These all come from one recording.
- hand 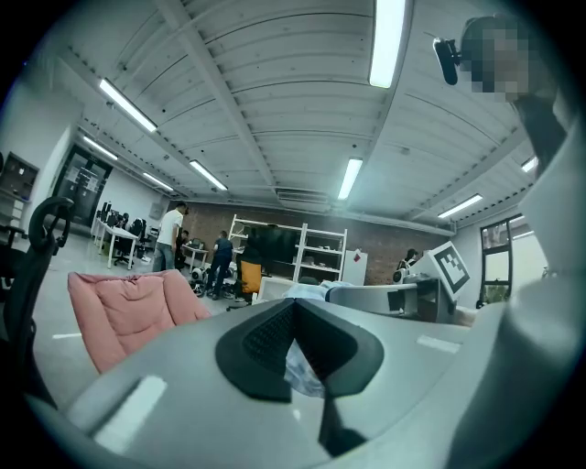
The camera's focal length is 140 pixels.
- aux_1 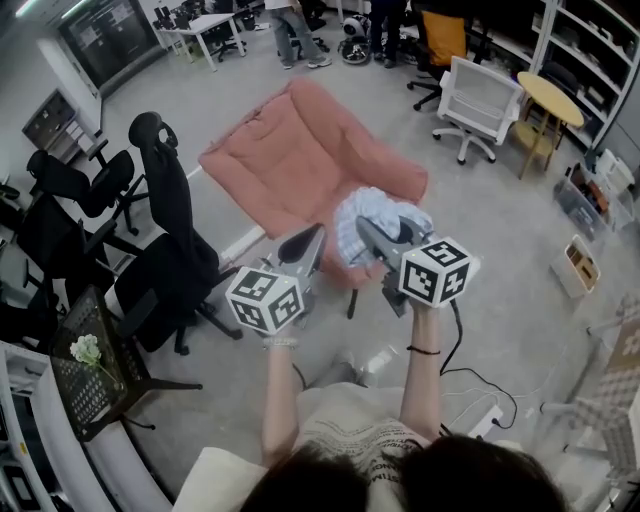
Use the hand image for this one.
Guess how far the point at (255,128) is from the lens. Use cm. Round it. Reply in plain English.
Around 191cm.
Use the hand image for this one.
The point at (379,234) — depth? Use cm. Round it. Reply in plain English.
Roughly 369cm.
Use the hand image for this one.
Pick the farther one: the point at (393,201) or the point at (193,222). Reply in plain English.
The point at (193,222) is the more distant one.
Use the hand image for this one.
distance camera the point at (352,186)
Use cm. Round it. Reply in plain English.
Looks like 243cm.
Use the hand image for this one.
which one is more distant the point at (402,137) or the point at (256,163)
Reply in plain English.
The point at (256,163) is the more distant one.
